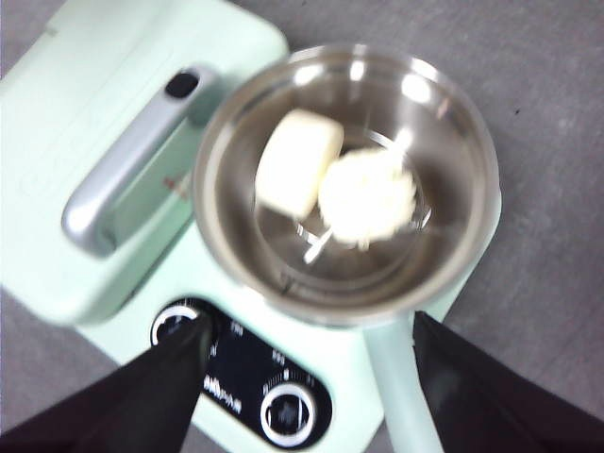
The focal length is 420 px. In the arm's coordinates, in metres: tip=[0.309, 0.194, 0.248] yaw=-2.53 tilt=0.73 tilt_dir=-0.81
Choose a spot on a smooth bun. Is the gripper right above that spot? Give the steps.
Smooth bun: at (297, 160)
Where the gripper would land: (339, 356)
Error right in the picture ≈ -0.018 m
Error up in the picture ≈ 0.099 m
Picture right, in the arm's axes = (cos(yaw), sin(yaw)) = (cos(-2.53), sin(-2.53)) = (-0.819, -0.574)
Picture up, in the arm's axes = (-sin(yaw), cos(yaw)) = (0.574, -0.819)
Move = error right × picture right + error up × picture up = -0.018 × (-0.819, -0.574) + 0.099 × (0.574, -0.819) = (0.072, -0.071) m
Target = tip + move = (0.309, 0.194) + (0.072, -0.071) = (0.381, 0.123) m
Length of the move = √(0.072² + (-0.071)²) = 0.101 m
Lined up (within 0.02 m)? 0.101 ≥ 0.02, so no
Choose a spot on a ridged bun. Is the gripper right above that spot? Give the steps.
Ridged bun: at (368, 197)
Where the gripper would land: (339, 356)
Error right in the picture ≈ 0.020 m
Error up in the picture ≈ 0.077 m
Picture right, in the arm's axes = (cos(yaw), sin(yaw)) = (cos(-2.53), sin(-2.53)) = (-0.819, -0.574)
Picture up, in the arm's axes = (-sin(yaw), cos(yaw)) = (0.574, -0.819)
Move = error right × picture right + error up × picture up = 0.020 × (-0.819, -0.574) + 0.077 × (0.574, -0.819) = (0.028, -0.075) m
Target = tip + move = (0.309, 0.194) + (0.028, -0.075) = (0.337, 0.119) m
Length of the move = √(0.028² + (-0.075)²) = 0.080 m
Lined up (within 0.02 m)? 0.080 ≥ 0.02, so no
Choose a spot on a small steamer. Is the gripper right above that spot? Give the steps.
Small steamer: at (343, 179)
Where the gripper would land: (339, 356)
Error right in the picture ≈ 0.008 m
Error up in the picture ≈ 0.087 m
Picture right, in the arm's axes = (cos(yaw), sin(yaw)) = (cos(-2.53), sin(-2.53)) = (-0.819, -0.574)
Picture up, in the arm's axes = (-sin(yaw), cos(yaw)) = (0.574, -0.819)
Move = error right × picture right + error up × picture up = 0.008 × (-0.819, -0.574) + 0.087 × (0.574, -0.819) = (0.043, -0.076) m
Target = tip + move = (0.309, 0.194) + (0.043, -0.076) = (0.352, 0.118) m
Length of the move = √(0.043² + (-0.076)²) = 0.087 m
Lined up (within 0.02 m)? 0.087 ≥ 0.02, so no
